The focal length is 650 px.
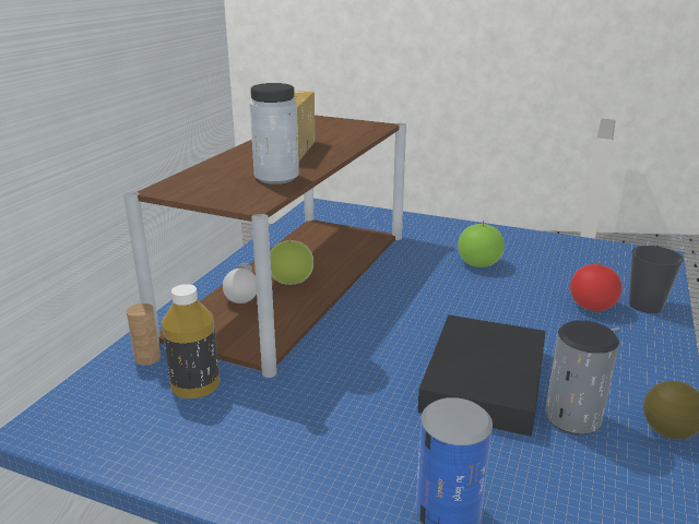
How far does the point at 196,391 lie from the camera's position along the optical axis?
0.821m

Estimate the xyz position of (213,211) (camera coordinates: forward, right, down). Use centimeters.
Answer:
(80.1, -16.8, -6.3)

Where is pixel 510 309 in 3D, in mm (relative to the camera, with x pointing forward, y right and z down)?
(1030, 255, 75)

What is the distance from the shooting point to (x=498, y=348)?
0.862m

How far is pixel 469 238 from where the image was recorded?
113.1 cm

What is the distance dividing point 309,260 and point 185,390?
0.326m

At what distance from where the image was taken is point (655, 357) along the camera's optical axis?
91.0 cm

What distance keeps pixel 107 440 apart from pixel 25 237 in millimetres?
408

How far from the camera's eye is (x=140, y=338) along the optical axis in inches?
34.30

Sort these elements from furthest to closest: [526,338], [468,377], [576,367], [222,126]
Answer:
[222,126], [526,338], [468,377], [576,367]

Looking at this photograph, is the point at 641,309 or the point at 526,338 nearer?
the point at 526,338

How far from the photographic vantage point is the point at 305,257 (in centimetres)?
105.5

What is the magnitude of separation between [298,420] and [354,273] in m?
0.386

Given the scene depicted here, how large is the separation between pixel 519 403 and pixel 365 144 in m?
0.498

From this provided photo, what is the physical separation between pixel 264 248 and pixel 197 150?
0.675 metres

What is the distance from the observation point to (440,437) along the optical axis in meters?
0.584

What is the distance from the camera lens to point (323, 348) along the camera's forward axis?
92.8 cm

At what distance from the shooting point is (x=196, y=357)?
80.1 cm

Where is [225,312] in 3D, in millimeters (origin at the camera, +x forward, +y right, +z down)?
(1002, -191, 78)

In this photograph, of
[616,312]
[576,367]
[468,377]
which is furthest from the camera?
[616,312]

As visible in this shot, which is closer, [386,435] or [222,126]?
[386,435]

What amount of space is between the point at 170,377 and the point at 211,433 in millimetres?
104

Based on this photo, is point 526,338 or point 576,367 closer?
point 576,367
